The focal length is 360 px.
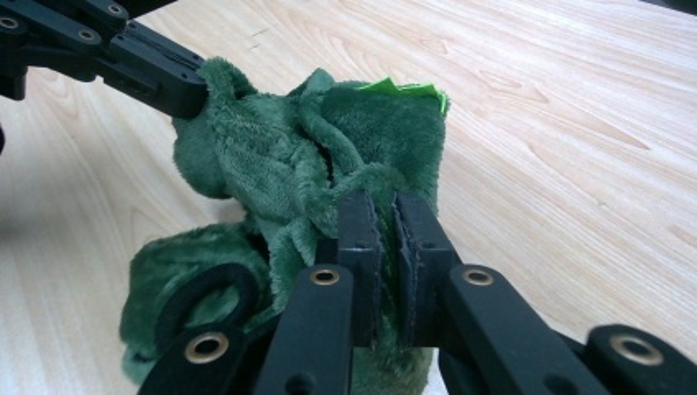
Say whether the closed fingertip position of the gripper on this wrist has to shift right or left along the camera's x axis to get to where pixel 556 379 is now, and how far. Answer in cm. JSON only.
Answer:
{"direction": "right", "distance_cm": 1.9}

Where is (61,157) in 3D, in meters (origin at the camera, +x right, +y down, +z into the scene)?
(-0.231, -0.032, 0.286)

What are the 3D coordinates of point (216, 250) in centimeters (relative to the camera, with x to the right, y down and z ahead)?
(-6.8, 2.8, 18.3)

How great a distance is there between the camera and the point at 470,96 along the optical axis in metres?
0.282

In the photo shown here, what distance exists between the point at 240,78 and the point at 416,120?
0.312 ft

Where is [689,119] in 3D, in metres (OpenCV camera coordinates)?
(0.237, -0.054, 0.247)

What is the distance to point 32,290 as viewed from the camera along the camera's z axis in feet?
0.705

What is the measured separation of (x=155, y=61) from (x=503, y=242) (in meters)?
0.198

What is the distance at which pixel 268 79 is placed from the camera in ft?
1.051

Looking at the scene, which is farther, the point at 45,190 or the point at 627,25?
the point at 627,25

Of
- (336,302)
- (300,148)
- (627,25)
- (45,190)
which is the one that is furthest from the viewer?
(627,25)

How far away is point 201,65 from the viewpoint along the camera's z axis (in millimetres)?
164

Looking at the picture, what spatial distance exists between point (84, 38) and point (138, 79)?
0.072 ft

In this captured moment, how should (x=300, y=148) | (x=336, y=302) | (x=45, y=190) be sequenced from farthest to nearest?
(x=45, y=190), (x=300, y=148), (x=336, y=302)

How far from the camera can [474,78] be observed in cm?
29.5

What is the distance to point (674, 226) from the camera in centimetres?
20.0

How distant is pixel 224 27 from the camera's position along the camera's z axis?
387mm

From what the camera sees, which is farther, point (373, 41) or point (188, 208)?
point (373, 41)

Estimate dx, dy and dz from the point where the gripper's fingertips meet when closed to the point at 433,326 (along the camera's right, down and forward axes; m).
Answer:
(0.010, 0.022, -0.035)

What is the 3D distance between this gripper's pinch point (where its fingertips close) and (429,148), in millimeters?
28

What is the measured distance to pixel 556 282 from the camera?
0.617 feet

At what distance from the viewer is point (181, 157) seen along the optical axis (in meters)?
0.175

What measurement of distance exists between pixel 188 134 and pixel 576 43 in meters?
0.327

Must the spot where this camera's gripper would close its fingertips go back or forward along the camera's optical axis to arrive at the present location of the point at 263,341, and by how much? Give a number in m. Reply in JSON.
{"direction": "back", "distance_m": 0.051}

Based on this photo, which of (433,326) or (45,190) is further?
(45,190)

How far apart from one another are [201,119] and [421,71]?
20.6cm

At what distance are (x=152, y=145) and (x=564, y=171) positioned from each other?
0.302m
